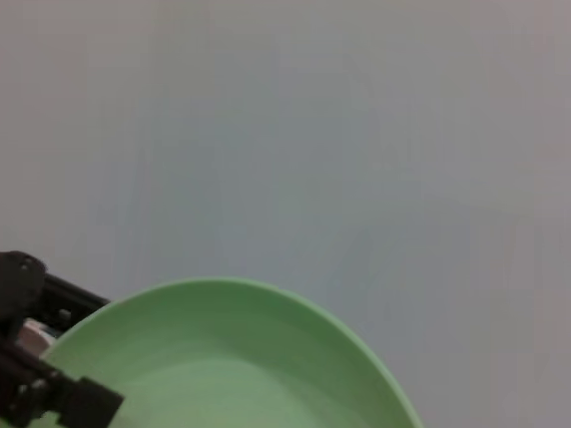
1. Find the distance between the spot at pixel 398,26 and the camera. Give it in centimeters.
43.7 centimeters.
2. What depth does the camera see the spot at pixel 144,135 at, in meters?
The depth is 0.520 meters.
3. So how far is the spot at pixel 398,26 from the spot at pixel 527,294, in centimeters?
Roughly 20.9 centimeters in a straight line.
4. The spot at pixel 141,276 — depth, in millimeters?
534 millimeters or so.
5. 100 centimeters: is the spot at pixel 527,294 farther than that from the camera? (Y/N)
N
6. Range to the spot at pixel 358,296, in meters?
0.462 meters or so.
